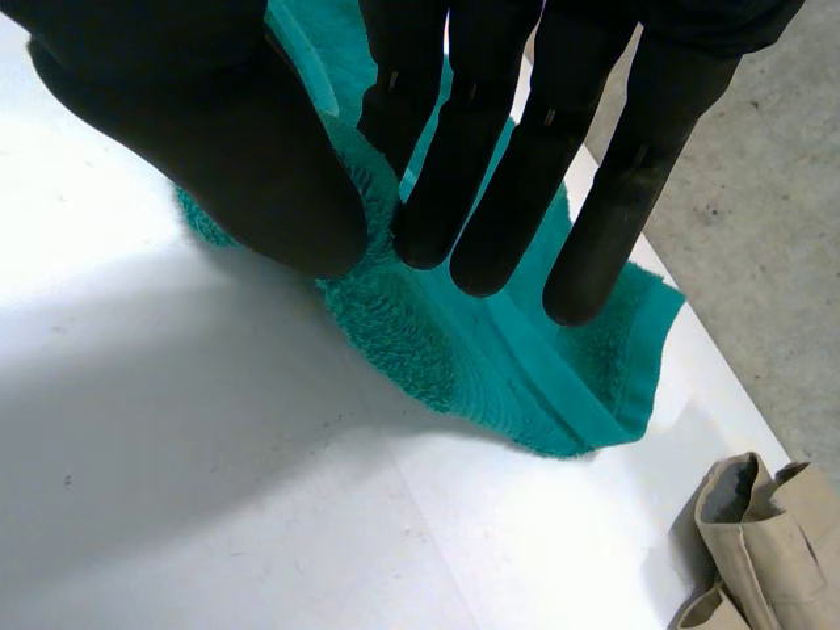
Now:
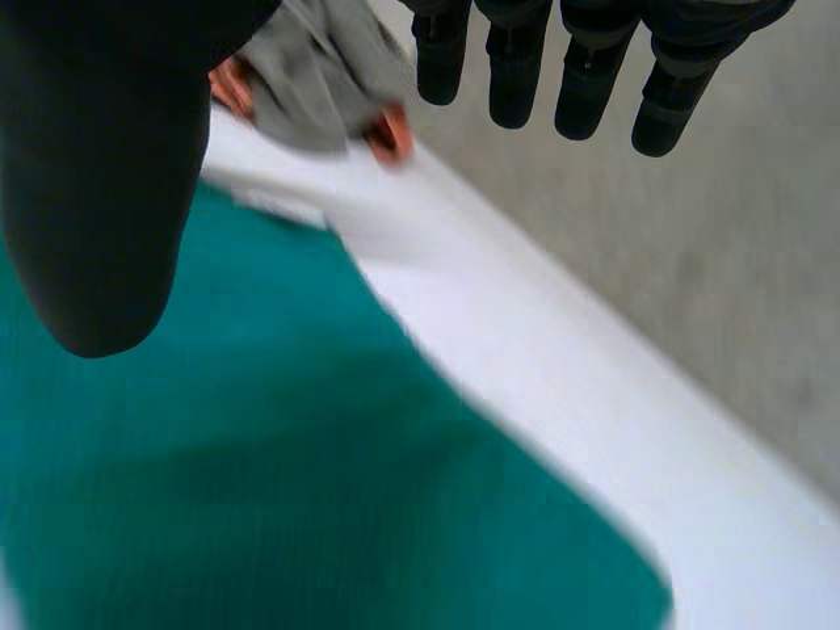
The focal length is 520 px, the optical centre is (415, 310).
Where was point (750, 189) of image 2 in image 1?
out of view
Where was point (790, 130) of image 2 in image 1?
out of view
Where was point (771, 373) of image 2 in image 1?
[689, 190]
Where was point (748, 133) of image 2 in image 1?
out of view
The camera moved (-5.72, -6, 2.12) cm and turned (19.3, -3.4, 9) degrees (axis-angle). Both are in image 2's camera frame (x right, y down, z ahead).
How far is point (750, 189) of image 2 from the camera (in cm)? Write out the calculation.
Match in image 1: out of view, so can't triangulate
Depth by eye ≈ 59.9 cm
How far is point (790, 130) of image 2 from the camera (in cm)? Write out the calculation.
Match in image 1: out of view, so can't triangulate
Depth by eye ≈ 57.4 cm
